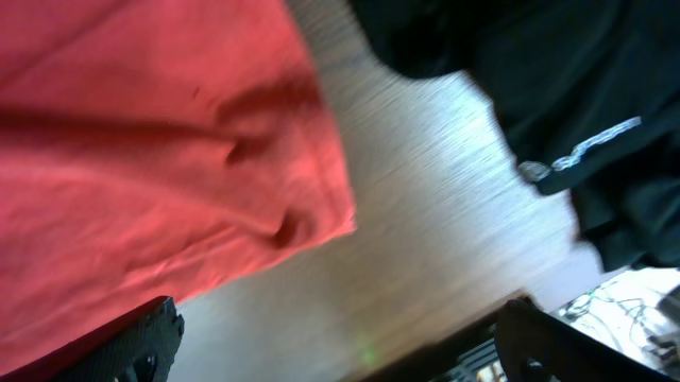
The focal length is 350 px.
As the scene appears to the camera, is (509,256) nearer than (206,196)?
No

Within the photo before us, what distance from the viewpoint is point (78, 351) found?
0.06m

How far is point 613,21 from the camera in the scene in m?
0.16

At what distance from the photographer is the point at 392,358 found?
374mm

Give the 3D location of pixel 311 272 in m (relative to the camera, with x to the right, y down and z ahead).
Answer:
(-0.019, 0.064, 0.267)

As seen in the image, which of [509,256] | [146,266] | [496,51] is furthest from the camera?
[509,256]

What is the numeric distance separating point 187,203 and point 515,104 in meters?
0.20

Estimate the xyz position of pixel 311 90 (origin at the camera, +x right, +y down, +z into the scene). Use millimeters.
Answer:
(-13, -53, 185)

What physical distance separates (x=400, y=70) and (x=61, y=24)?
0.506 feet

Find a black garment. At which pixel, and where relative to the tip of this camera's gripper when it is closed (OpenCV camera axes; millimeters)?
(553,96), offset (122, -88, 98)

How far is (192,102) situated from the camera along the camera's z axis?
0.17 meters

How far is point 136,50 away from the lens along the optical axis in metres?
0.16

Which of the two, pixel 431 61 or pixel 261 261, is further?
pixel 261 261

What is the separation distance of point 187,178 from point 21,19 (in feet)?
0.31

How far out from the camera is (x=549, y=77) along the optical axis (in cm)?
17.9

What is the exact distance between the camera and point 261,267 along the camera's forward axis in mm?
251

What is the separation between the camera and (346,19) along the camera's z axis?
16.9cm

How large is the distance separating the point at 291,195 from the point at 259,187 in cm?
2.1
